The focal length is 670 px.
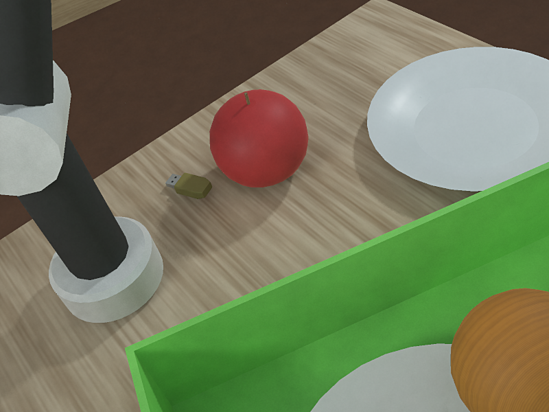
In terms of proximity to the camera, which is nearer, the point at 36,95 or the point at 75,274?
the point at 36,95

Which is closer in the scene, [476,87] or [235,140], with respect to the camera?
[235,140]

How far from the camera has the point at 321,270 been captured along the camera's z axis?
1.325ft

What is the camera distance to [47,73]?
0.376m

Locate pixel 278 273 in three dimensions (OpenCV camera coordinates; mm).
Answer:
(3, 50, 501)

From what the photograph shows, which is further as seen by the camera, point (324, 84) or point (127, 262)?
point (324, 84)

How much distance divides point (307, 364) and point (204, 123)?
0.281 metres

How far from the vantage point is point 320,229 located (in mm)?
521

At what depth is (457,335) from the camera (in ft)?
1.170

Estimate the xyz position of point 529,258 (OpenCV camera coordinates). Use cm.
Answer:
(17.6, 3.6, 46.3)

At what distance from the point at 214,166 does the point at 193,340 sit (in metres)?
0.223

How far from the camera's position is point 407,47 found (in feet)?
2.144

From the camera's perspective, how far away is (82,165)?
0.439m

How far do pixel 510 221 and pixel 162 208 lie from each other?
28.2 centimetres

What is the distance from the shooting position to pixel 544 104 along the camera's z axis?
0.553m

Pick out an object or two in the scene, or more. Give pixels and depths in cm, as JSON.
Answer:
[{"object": "plate", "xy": [464, 117], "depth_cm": 56.6}, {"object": "plug", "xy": [189, 185], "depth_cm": 56.9}]

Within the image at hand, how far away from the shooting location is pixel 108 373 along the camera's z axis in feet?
1.546

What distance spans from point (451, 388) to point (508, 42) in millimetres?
1792
